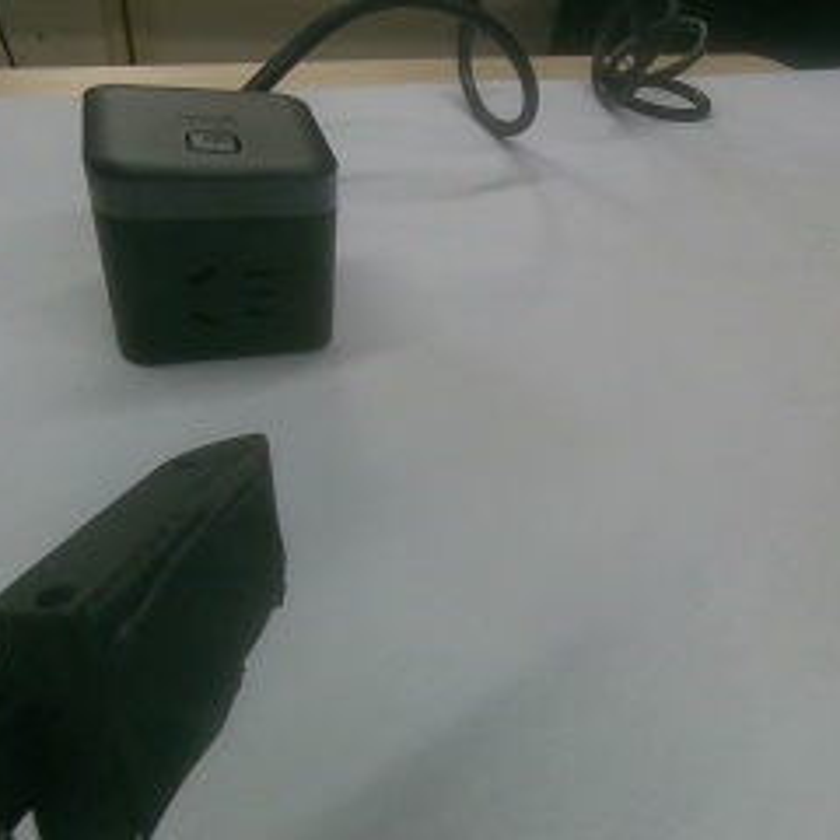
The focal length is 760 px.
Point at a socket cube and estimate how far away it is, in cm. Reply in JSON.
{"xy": [211, 218], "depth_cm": 19.1}
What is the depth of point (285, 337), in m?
0.22
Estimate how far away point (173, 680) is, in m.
0.07
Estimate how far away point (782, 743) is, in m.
0.16
